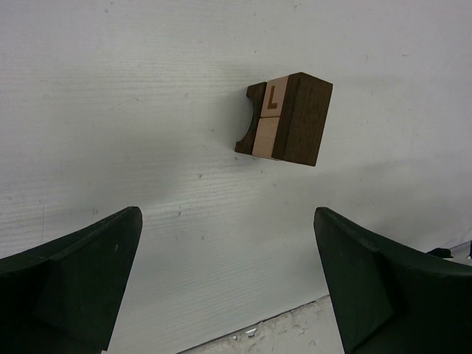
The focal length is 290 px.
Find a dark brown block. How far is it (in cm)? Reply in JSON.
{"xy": [302, 108], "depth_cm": 19.5}
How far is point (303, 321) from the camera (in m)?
0.32
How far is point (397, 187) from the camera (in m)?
0.38
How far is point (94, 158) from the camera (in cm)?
20.9
